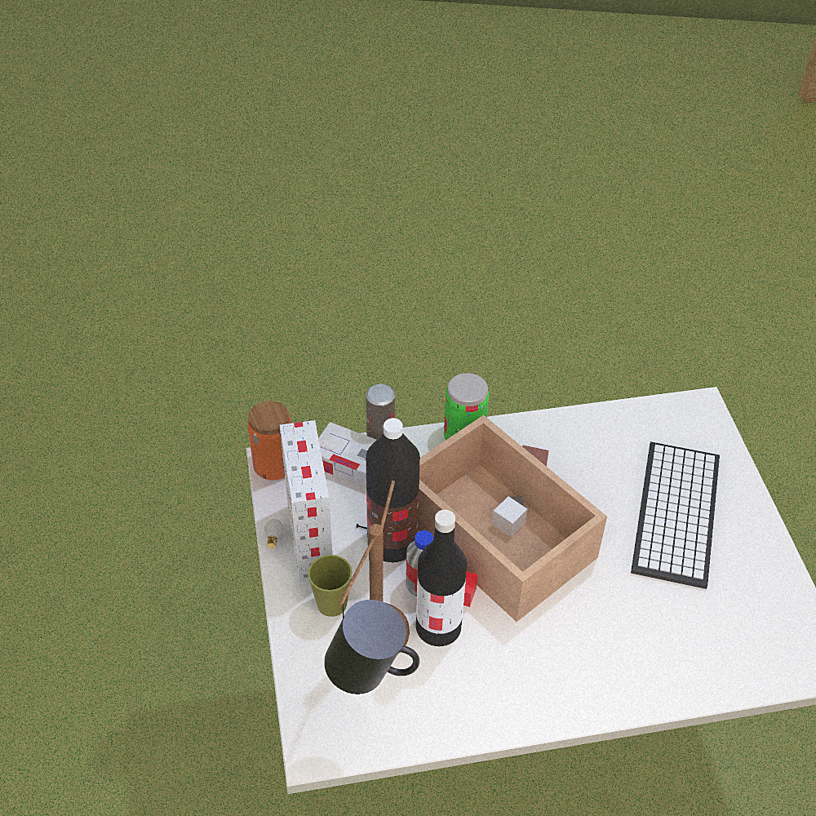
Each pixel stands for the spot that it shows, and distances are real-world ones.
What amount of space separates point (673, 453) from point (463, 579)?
59.0 centimetres

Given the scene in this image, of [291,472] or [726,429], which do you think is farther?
[726,429]

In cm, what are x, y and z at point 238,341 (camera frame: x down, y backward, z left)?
(-20.0, -351.5, 50.8)

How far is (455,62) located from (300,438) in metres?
3.01

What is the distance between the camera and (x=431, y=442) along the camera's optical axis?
222.2 centimetres

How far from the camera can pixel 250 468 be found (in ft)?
7.13

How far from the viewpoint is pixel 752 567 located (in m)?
2.04

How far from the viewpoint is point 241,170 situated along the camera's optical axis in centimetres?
408.5

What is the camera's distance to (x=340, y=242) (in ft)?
12.56

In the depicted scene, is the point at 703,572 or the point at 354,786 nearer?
the point at 703,572

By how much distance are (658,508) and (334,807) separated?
40.29 inches

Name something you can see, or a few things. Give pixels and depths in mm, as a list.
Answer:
- cup (330, 578): 1969 mm
- bulb (273, 532): 2042 mm

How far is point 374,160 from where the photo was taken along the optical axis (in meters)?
4.13

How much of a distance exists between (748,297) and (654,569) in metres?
1.89

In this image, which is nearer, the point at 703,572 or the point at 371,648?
the point at 371,648

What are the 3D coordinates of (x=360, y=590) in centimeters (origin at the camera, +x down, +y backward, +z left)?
(31.1, -199.7, 8.1)

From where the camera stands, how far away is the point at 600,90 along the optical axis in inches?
175.25

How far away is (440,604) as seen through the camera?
1.83m
